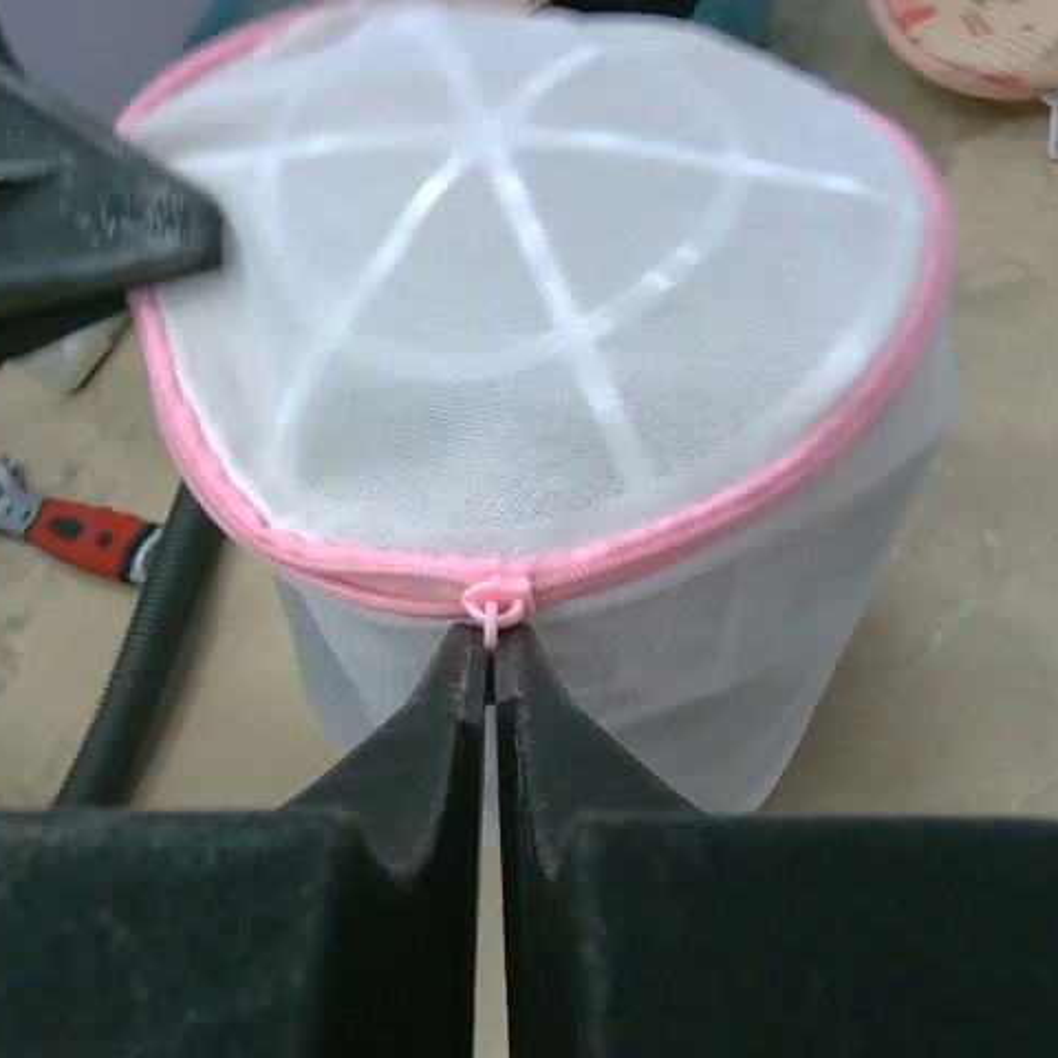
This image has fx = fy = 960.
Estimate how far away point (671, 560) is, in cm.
14.1
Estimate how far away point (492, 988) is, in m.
0.09
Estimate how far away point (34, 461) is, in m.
0.60
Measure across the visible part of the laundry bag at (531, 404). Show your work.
Physical size ≈ 14.0 cm
Edges: (152, 385), (951, 427)
Size in pixels = √((951 − 152)² + (427 − 385)²) = 800 px
